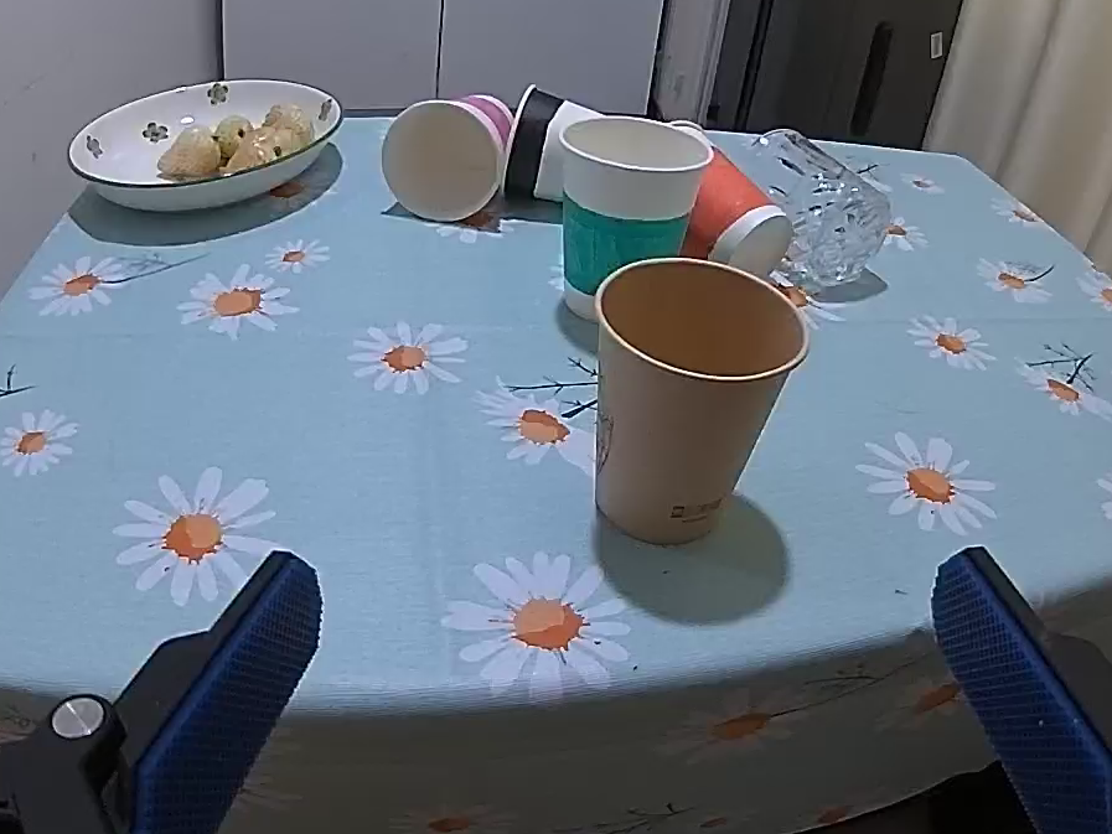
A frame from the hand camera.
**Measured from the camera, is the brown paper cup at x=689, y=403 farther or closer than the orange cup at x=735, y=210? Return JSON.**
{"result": "closer"}

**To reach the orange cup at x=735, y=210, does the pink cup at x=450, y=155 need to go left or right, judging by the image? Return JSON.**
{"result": "right"}

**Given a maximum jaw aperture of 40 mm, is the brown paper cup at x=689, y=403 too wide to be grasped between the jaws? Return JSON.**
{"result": true}

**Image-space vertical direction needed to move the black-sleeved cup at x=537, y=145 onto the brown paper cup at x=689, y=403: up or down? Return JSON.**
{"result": "down"}

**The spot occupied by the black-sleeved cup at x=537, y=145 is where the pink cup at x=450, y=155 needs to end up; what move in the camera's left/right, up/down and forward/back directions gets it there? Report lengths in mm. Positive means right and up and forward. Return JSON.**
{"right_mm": 51, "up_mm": 9, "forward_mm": 18}

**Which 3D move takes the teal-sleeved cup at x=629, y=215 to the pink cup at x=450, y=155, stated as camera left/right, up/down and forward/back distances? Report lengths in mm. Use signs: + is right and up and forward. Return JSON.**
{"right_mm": -109, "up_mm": 55, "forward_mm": 94}

